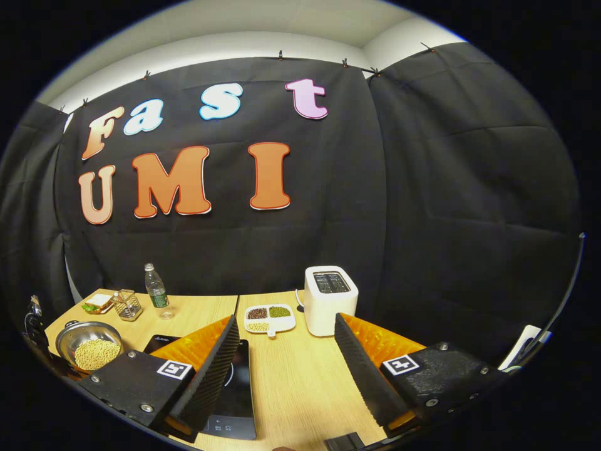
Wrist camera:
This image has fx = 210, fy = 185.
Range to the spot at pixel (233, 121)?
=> 66.5 centimetres from the camera.
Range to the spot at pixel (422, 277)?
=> 64.7 centimetres from the camera.
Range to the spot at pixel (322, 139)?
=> 75.2 centimetres from the camera.
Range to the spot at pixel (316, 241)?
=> 79.7 centimetres from the camera.
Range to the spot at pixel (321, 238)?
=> 80.0 centimetres from the camera.
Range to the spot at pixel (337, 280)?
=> 48.4 centimetres from the camera.
